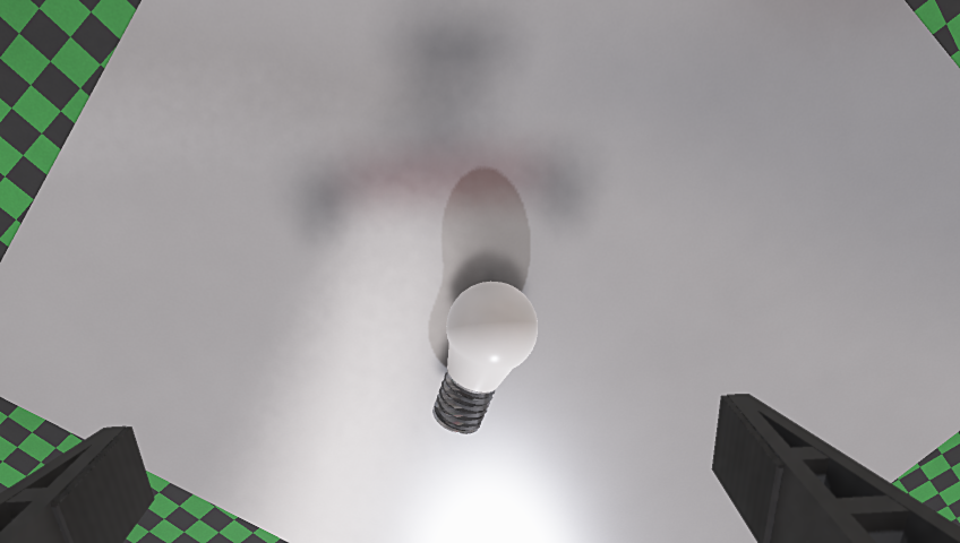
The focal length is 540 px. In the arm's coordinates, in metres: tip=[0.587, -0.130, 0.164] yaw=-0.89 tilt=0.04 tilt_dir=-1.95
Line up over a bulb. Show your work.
Bulb: at (482, 351)
Spot straight below the gripper: (440, 286)
Gap right in the image ~ 0.012 m
Gap up in the image ~ -0.009 m
Image right, in the arm's axes = (cos(yaw), sin(yaw)) = (cos(-0.89), sin(-0.89)) = (0.629, -0.777)
Image up, in the arm's axes = (-sin(yaw), cos(yaw)) = (0.777, 0.629)
Move = gap right * image right + gap up * image up = 0.012 * (0.629, -0.777) + (-0.009) * (0.777, 0.629) = (0.001, -0.015) m
Target = tip + move = (0.587, -0.130) + (0.001, -0.015) = (0.588, -0.145) m
Length of the move = sqrt(0.001**2 + (-0.015)**2) = 0.015 m
Already lined up (within 0.02 m)? 0.015 < 0.02, so yes
